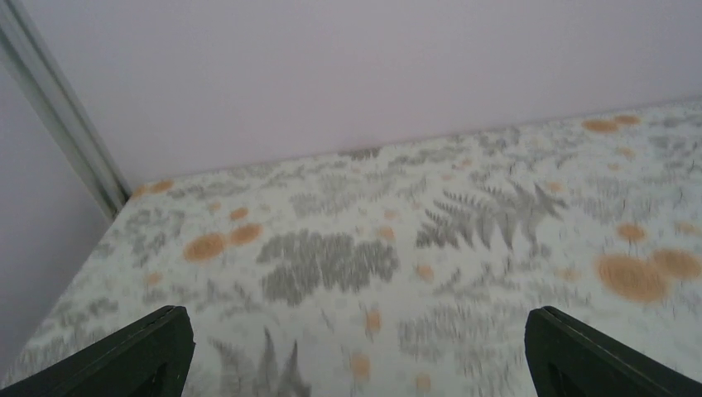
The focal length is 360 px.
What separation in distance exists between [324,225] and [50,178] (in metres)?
0.299

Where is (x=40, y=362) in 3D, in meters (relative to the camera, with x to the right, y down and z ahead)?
(-0.233, 0.124, 0.266)

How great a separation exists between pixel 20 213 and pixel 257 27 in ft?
0.972

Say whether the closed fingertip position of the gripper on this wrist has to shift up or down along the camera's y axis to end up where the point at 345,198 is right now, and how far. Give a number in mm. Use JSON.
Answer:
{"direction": "up", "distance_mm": 33}

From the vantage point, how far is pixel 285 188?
420 millimetres

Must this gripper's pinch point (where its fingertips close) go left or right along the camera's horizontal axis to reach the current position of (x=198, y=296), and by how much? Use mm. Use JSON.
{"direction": "left", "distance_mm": 132}

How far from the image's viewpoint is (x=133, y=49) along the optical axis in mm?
383

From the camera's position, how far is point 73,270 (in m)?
0.387

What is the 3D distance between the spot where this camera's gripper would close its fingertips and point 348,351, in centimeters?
16.6

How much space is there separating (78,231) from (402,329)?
1.255ft

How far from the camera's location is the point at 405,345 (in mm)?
245

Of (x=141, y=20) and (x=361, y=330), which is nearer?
(x=361, y=330)

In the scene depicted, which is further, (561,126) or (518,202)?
(561,126)

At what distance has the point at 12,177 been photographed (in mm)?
336

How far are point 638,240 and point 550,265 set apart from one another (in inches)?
3.26

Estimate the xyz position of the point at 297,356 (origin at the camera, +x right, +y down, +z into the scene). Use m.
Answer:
(-0.038, 0.110, 0.247)

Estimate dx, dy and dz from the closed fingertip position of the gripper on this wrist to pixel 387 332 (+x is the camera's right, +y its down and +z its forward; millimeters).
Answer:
(23, 61, 159)

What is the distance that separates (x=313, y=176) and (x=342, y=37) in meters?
0.162

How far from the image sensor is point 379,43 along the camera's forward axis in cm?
41.0

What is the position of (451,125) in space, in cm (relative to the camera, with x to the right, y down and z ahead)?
(13.2, -9.6, 47.8)

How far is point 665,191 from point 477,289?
0.750ft

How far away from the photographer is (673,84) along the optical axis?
47.7 cm

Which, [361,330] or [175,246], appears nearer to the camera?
[361,330]

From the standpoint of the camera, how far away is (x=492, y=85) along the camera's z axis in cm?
45.3

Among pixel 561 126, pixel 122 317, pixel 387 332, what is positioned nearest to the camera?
pixel 387 332

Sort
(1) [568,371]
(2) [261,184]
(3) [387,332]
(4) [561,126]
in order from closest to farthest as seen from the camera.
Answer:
1. (1) [568,371]
2. (3) [387,332]
3. (2) [261,184]
4. (4) [561,126]

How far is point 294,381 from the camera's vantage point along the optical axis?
0.233m
